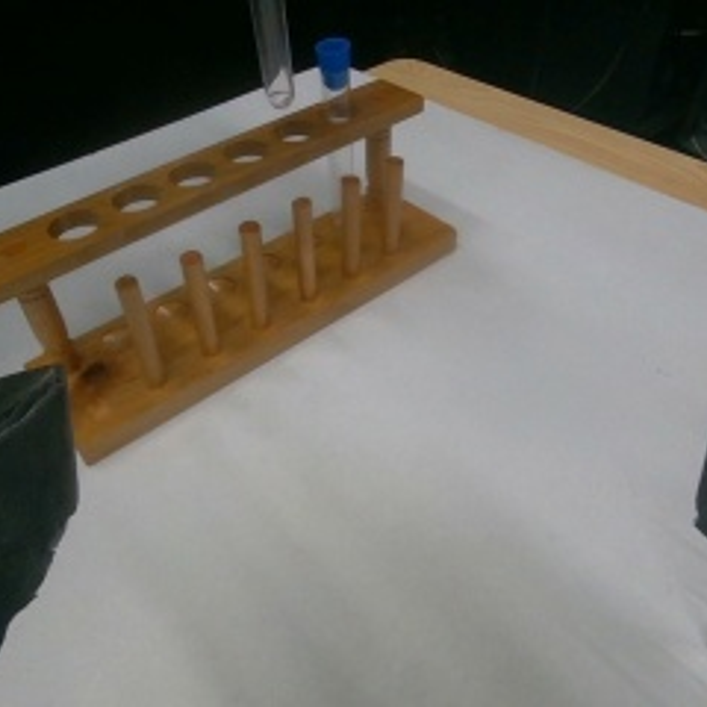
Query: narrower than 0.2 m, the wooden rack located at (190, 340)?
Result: Yes.
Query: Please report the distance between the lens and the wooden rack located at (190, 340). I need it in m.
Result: 0.320
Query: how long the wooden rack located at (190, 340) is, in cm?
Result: 21.5
